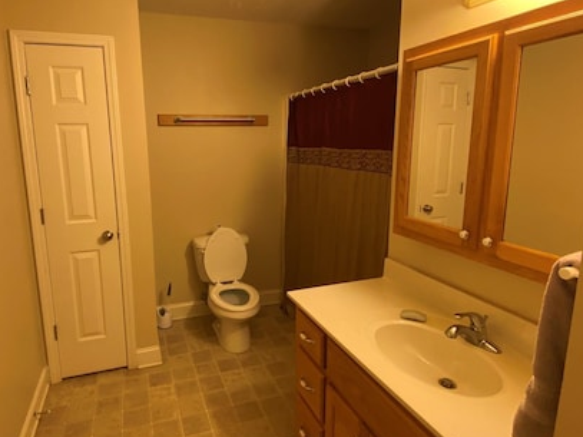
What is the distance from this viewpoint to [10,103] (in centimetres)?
174

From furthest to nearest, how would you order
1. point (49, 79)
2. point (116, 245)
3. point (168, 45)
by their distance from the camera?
point (168, 45) > point (116, 245) > point (49, 79)

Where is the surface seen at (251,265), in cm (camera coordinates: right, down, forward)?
(-39, 42, 326)

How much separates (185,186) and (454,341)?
2.18 m

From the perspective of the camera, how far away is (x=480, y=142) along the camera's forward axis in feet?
4.36

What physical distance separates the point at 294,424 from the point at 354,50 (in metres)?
2.87

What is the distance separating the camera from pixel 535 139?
123cm

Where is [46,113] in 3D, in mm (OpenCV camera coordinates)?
(-1415, -602, 1882)

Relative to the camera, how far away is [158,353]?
2448 millimetres

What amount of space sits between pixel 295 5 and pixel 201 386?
2611mm

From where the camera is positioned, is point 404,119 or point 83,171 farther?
point 83,171

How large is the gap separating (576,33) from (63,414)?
2.76 metres

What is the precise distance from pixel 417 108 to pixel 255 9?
159cm

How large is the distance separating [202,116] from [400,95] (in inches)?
64.9

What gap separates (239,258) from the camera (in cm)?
290

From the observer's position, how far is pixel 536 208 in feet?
4.09

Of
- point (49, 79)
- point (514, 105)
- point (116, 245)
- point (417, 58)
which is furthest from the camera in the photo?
point (116, 245)

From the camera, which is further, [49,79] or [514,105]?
[49,79]

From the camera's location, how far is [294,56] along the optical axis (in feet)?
9.90

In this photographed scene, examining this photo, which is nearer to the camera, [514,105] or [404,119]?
[514,105]

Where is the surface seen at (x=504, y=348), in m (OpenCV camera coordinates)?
(0.68, 0.43, 1.33)

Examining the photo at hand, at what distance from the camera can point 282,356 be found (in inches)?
105

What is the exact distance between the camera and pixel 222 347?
2704mm
